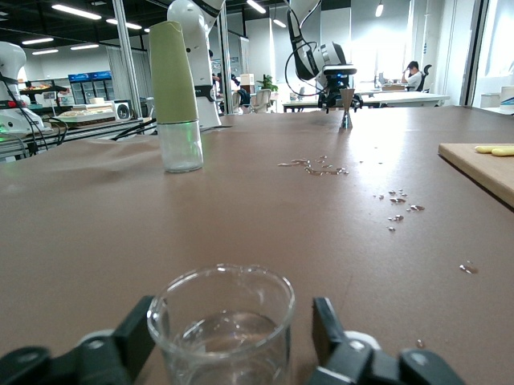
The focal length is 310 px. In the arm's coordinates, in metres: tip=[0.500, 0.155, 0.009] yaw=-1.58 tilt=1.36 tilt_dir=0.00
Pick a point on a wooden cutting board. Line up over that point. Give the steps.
Wooden cutting board: at (491, 172)
Spot straight below the gripper: (242, 343)
Gap right in the image ≈ 0.291 m
Gap up in the image ≈ 0.217 m
Image right, in the arm's axes = (cos(yaw), sin(yaw)) = (cos(-1.58), sin(-1.58)) = (-0.009, -1.000)
Image up, in the arm's axes = (-sin(yaw), cos(yaw)) = (1.000, -0.009)
Move = gap right × image right + gap up × image up = 0.291 × (-0.009, -1.000) + 0.217 × (1.000, -0.009) = (0.214, -0.293) m
Target = tip + move = (0.500, 0.155) + (0.214, -0.293) = (0.714, -0.138) m
Length of the move = √(0.214² + (-0.293)²) = 0.363 m
Lined up already (within 0.02 m)? 0.363 ≥ 0.02, so no
